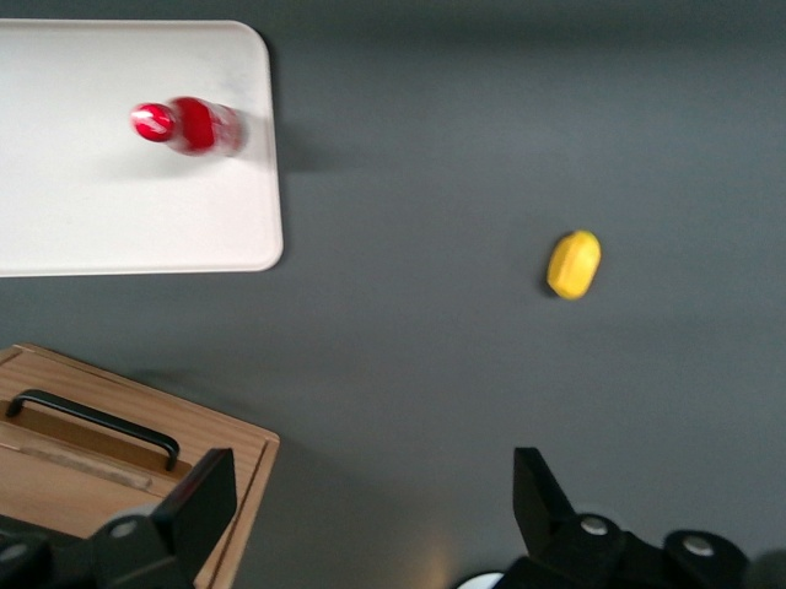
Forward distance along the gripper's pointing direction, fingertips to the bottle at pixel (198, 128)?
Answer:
26.5 centimetres
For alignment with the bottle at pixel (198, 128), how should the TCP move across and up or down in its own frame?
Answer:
left: 16.1 centimetres / up: 16.2 centimetres
